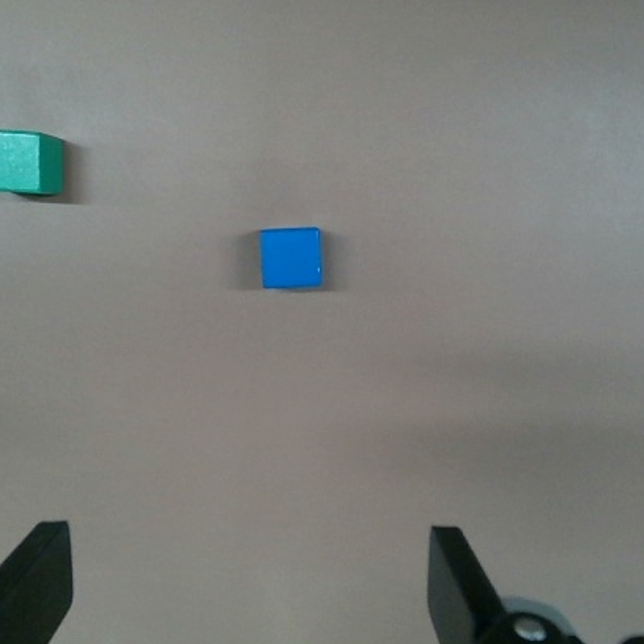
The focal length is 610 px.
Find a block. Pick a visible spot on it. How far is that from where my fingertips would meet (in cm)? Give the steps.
Where the fingertips would meet: pixel (256, 540), depth ≈ 16.4 cm
Block: pixel (21, 159), depth ≈ 49.5 cm
Forward = object depth − fingertip depth = 49.5 − 16.4 = 33.1 cm
Right of the fingertips ≈ -21.4 cm
Down from the fingertips ≈ -19.0 cm
Straight-line distance = √(forward² + right² + down²) = √(33.1² + (-21.4)² + (-19.0)²) = 43.8 cm
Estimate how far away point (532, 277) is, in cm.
56.8
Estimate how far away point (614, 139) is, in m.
0.55
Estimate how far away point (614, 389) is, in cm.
58.6
